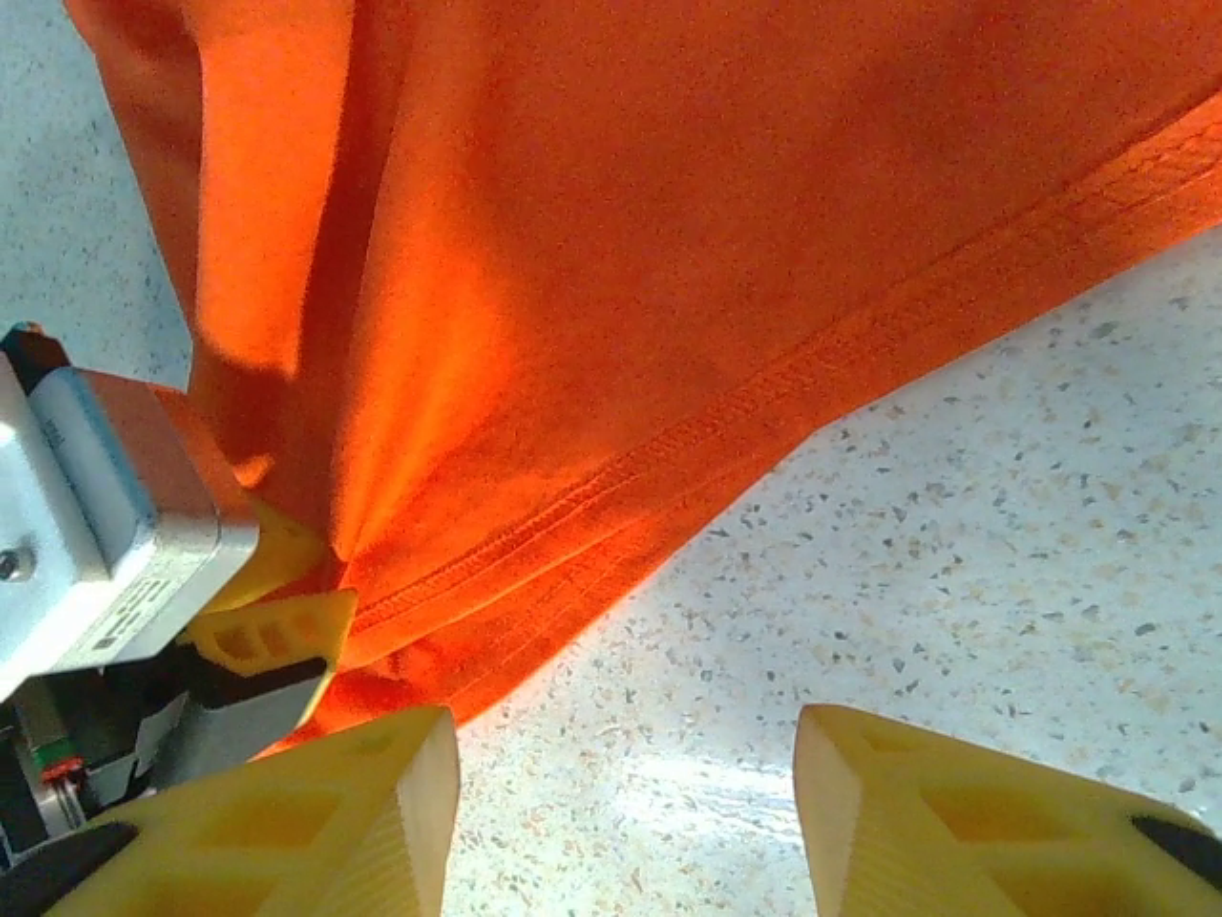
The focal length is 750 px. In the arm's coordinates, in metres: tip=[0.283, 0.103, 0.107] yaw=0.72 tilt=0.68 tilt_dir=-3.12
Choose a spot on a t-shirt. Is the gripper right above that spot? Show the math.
T-shirt: at (669, 251)
Going straight down, the gripper lands at: (841, 596)
Offset right in the picture ≈ -0.040 m
Offset up in the picture ≈ 0.085 m
Picture right, in the arm's axes = (cos(yaw), sin(yaw)) = (cos(0.72), sin(0.72)) = (0.752, 0.659)
Picture up, in the arm's axes = (-sin(yaw), cos(yaw)) = (-0.659, 0.752)
Move = offset right · picture right + offset up · picture up = -0.040 · (0.752, 0.659) + 0.085 · (-0.659, 0.752) = (-0.086, 0.038) m
New position = tip + move = (0.283, 0.103) + (-0.086, 0.038) = (0.197, 0.141) m
Length of the move = √((-0.086)² + 0.038²) = 0.094 m
Lined up (within 0.02 m)? 0.094 ≥ 0.02, so no
